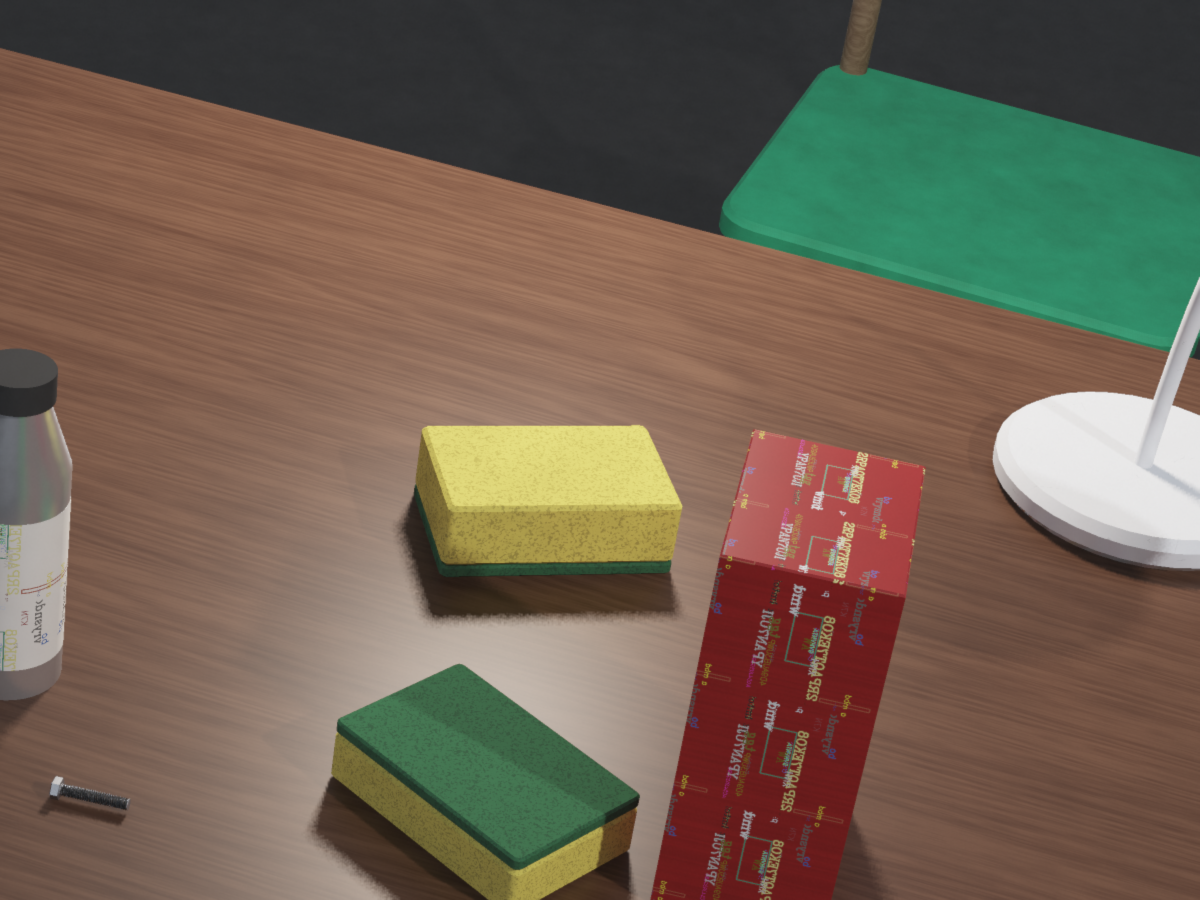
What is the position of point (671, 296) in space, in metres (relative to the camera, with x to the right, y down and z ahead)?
(0.039, -0.083, 1.511)

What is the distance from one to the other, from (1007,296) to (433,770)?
1.43 metres

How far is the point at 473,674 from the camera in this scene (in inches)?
45.01

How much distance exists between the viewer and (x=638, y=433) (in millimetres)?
1309

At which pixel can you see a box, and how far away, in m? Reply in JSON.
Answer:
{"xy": [789, 672], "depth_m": 1.017}

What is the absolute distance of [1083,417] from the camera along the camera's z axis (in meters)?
1.43

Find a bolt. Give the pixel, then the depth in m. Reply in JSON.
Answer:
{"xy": [86, 795], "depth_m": 1.080}

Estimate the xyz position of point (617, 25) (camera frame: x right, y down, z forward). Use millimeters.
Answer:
(25, -611, 4002)

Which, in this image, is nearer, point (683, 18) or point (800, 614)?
point (800, 614)

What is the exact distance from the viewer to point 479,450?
127.5cm

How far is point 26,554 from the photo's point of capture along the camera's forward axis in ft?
3.59

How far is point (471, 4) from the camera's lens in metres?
3.99

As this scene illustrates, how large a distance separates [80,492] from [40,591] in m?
0.16

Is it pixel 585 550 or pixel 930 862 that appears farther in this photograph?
pixel 585 550

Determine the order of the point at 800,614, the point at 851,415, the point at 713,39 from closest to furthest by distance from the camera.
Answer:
the point at 800,614, the point at 851,415, the point at 713,39

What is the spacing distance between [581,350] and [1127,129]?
2648mm

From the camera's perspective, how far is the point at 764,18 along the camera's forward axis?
4.11 m

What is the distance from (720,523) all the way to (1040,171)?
1.42 metres

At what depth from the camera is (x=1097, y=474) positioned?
4.521 ft
